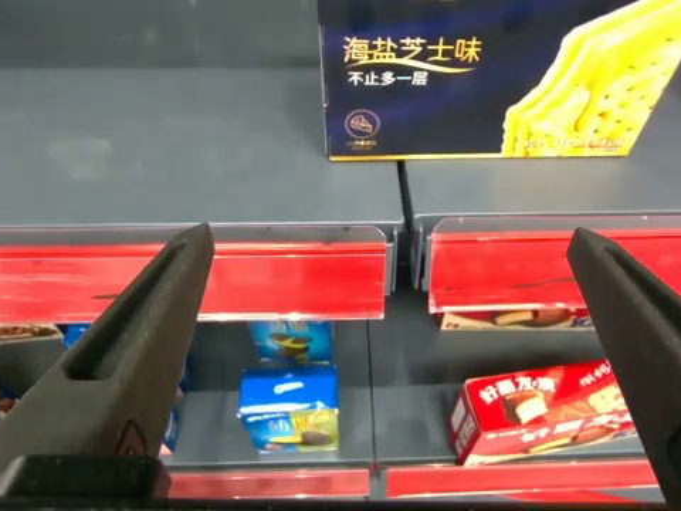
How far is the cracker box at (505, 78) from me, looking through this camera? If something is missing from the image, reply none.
Maybe 21.0cm.

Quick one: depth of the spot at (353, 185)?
Somewhere near 23.7cm.

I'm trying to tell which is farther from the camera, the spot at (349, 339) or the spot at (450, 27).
The spot at (349, 339) is the more distant one.

